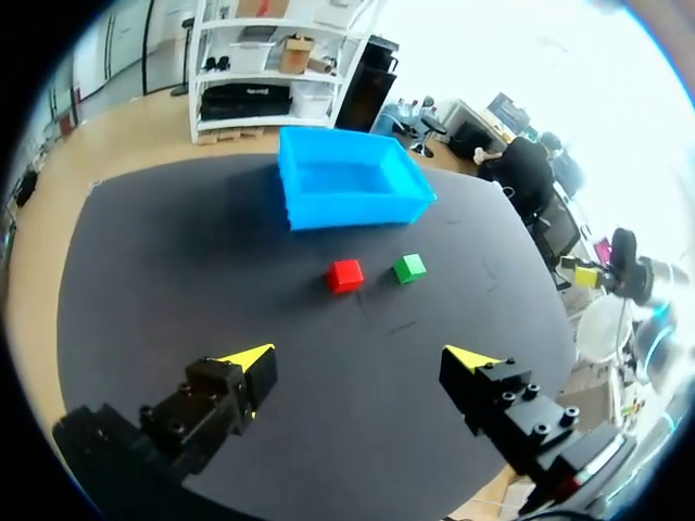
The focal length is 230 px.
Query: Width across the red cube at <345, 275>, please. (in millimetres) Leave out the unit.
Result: 43
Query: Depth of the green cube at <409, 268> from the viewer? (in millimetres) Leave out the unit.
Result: 303
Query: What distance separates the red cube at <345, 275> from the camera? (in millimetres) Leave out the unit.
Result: 266
